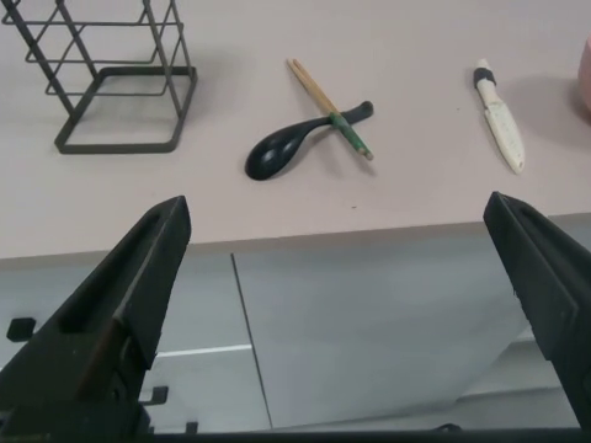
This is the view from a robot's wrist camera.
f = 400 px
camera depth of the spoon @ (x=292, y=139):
37.2 cm
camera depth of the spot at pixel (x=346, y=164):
38.6 cm
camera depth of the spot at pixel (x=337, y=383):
69.3 cm
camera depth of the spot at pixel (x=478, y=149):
40.3 cm
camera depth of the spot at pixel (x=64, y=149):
39.9 cm
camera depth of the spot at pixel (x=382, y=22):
60.8 cm
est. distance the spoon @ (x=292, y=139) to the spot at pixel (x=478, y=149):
19.1 cm
